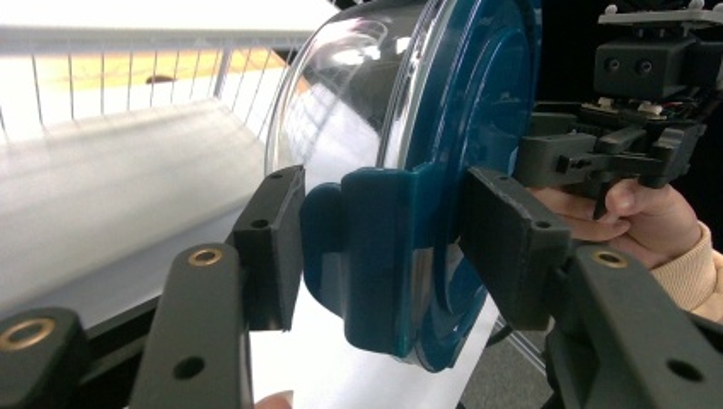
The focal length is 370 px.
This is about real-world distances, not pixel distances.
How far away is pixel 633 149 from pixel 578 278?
0.548 ft

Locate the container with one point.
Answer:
(478, 128)

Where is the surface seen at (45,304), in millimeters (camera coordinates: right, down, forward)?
(-223, 70, 258)

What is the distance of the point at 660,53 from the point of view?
19.7cm

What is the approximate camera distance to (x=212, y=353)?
0.052m

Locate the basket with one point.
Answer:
(128,77)

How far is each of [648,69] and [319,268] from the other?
0.217 meters

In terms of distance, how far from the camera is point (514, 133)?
0.563 feet

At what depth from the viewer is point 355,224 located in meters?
0.096

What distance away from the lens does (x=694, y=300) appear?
11.09 inches

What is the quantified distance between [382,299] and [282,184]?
0.041m

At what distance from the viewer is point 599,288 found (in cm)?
6.5

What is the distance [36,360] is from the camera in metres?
0.052

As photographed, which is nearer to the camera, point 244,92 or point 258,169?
point 258,169

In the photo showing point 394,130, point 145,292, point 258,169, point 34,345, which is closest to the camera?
point 34,345

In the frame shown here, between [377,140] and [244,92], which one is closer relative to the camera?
[377,140]

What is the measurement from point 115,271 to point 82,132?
151mm

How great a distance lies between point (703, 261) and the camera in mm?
273

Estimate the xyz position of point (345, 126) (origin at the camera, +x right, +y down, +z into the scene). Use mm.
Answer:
(-5, -24, 115)
